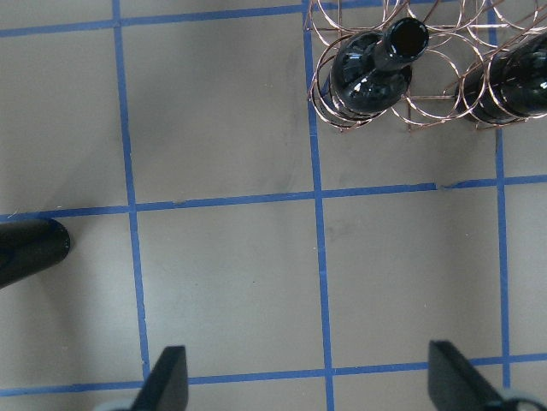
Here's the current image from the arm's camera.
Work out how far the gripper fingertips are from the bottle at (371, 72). 24.5 cm
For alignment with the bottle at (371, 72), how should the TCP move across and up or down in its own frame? 6.6 cm right / 15.2 cm up
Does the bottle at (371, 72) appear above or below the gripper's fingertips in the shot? above
